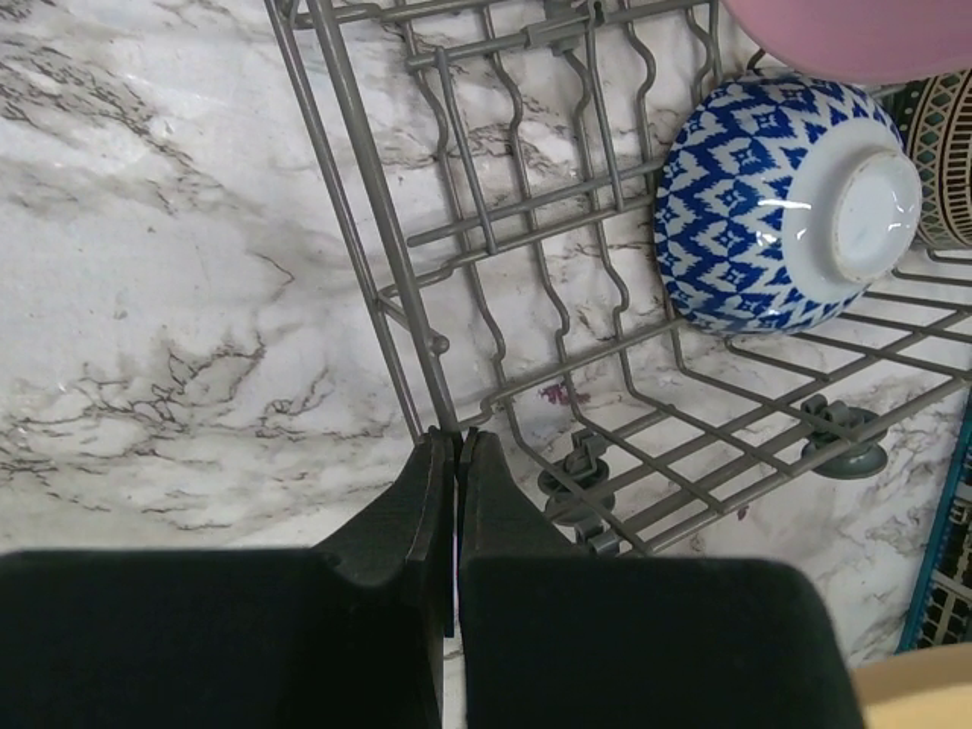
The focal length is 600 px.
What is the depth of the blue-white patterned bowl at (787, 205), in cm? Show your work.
Physical size ≈ 9.4 cm
Opposite edges: (658, 202), (919, 202)
Size in pixels = 919 - 658 = 261 px
Depth = focal length × physical size / size in pixels = 600 × 9.4 / 261 = 21.6 cm
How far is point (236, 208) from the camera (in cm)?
19.5
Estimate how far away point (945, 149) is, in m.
0.247
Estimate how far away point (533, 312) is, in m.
0.249
